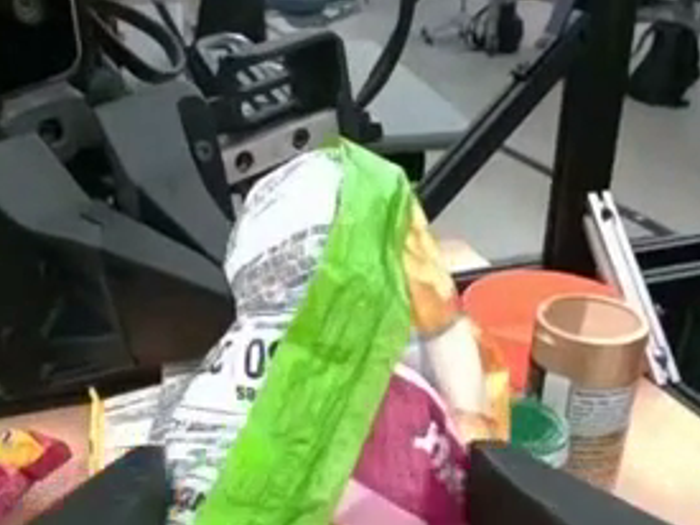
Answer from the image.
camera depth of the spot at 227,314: 0.148 metres.
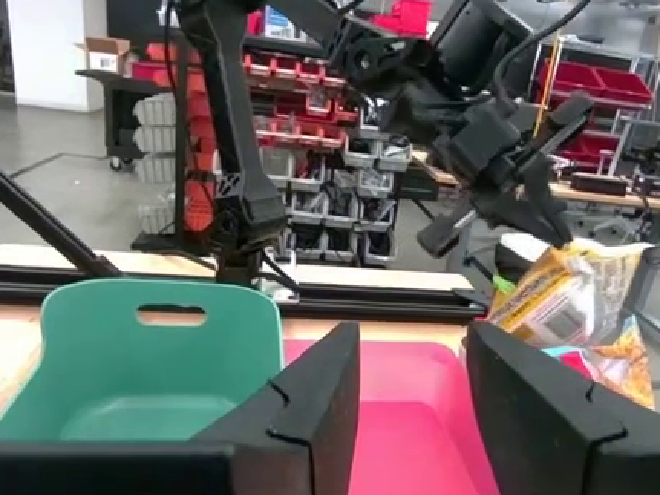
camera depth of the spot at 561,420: 0.062 metres.
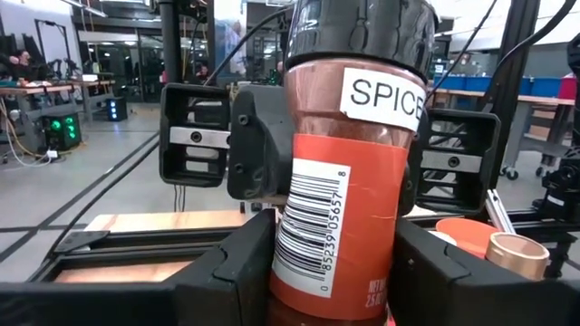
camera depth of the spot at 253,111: 0.142 metres.
